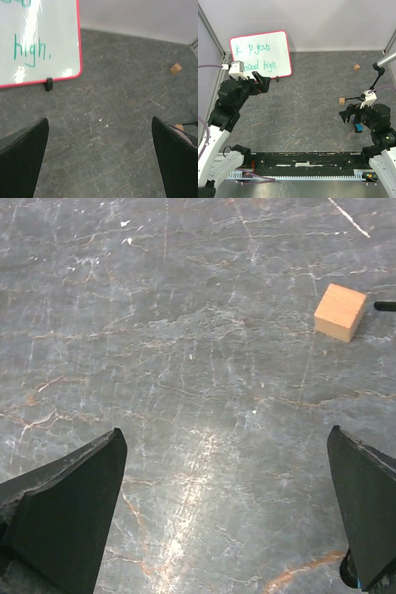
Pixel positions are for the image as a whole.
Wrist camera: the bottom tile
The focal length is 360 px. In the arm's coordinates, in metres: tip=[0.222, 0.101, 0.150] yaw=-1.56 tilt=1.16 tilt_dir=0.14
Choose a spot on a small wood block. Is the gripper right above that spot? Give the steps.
Small wood block: pixel (341, 312)
Going straight down, the gripper lands at: (279, 461)
Gap right in the image ≈ 0.055 m
Gap up in the image ≈ 0.106 m
Image right, in the arm's axes = (cos(yaw), sin(yaw)) = (cos(-1.56), sin(-1.56)) = (0.011, -1.000)
Image up, in the arm's axes = (-sin(yaw), cos(yaw)) = (1.000, 0.011)
Move = gap right × image right + gap up × image up = 0.055 × (0.011, -1.000) + 0.106 × (1.000, 0.011) = (0.107, -0.054) m
Goal = tip + move = (0.222, 0.101) + (0.107, -0.054) = (0.329, 0.047) m
Distance to move = √(0.107² + (-0.054)²) = 0.120 m
Lined up (within 0.02 m)? 0.120 ≥ 0.02, so no
